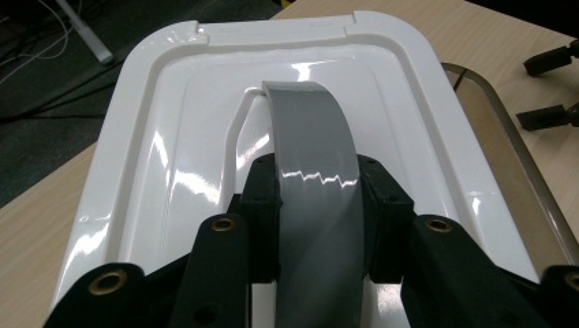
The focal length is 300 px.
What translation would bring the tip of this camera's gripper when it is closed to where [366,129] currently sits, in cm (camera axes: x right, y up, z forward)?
(2.7, 2.4, 2.6)

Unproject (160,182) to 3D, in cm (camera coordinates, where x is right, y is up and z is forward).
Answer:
(-5.7, -0.8, 13.0)

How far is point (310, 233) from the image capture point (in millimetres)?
80

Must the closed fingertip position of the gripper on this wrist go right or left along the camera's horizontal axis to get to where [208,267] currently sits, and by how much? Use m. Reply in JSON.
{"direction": "left", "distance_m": 0.025}

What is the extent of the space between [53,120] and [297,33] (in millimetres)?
1602

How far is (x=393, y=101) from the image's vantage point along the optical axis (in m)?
0.151

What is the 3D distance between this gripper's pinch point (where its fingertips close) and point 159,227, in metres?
0.064

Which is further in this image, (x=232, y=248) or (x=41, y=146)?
(x=41, y=146)

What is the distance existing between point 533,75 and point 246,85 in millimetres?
402

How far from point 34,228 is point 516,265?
445 mm

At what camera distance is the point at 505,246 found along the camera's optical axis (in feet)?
0.310

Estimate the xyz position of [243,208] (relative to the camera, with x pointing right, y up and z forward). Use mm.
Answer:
(-12, -11, 75)

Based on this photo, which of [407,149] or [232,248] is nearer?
[232,248]

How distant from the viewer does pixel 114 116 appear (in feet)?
0.453

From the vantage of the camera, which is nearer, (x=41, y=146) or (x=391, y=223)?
(x=391, y=223)

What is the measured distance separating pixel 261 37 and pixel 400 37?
79mm

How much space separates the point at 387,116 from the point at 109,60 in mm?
1738

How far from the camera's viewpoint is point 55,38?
1670mm

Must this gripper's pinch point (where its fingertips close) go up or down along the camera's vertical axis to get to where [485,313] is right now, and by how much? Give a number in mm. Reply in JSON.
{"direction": "down", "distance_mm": 16}

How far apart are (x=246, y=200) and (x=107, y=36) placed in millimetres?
2001

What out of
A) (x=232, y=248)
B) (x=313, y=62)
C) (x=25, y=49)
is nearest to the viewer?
(x=232, y=248)

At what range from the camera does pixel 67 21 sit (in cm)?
171.1

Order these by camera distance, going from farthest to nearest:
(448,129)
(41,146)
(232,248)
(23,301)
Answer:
(41,146) → (23,301) → (448,129) → (232,248)

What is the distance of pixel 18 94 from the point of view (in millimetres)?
1461

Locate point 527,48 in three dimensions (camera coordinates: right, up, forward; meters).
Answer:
(0.324, 0.157, 0.400)

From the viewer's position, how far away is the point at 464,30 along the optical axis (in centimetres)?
42.9

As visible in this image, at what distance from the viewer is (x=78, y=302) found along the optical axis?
52 millimetres
